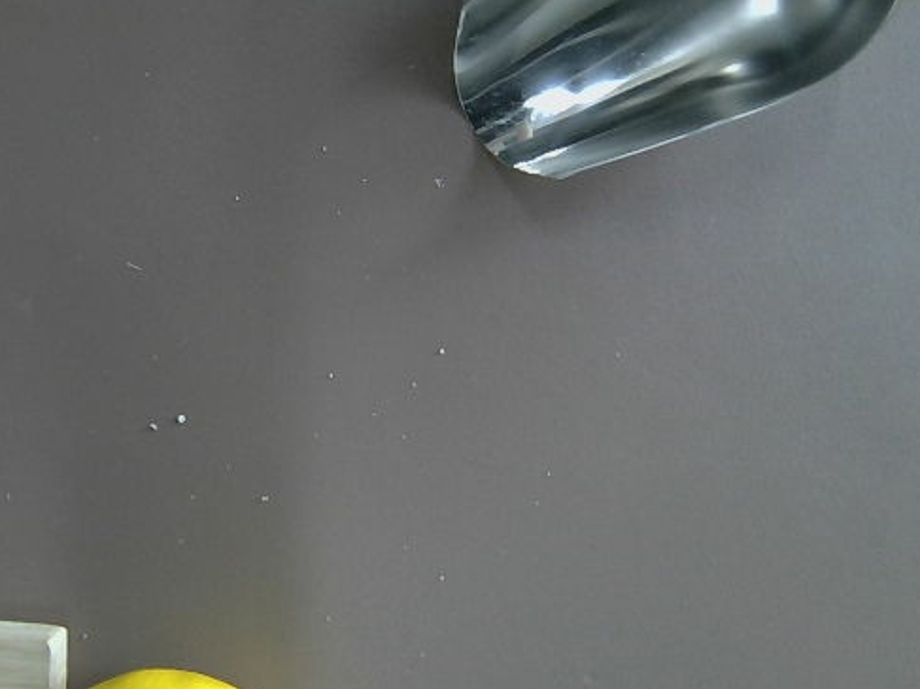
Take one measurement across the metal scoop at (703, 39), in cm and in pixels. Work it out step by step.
Physical span ≈ 13.3 cm
Edge pixels: (458, 39), (868, 39)
Apparent span = 868 - 458 = 410 px
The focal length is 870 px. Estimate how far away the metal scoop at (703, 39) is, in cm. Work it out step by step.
Distance from the camera = focal length · physical span / apparent span = 870 · 13.3 / 410 = 28.2 cm
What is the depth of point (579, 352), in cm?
33.2
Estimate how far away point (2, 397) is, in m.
0.342
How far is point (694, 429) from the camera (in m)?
0.332
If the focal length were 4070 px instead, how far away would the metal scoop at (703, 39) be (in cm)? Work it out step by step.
Distance from the camera = focal length · physical span / apparent span = 4070 · 13.3 / 410 = 132.0 cm
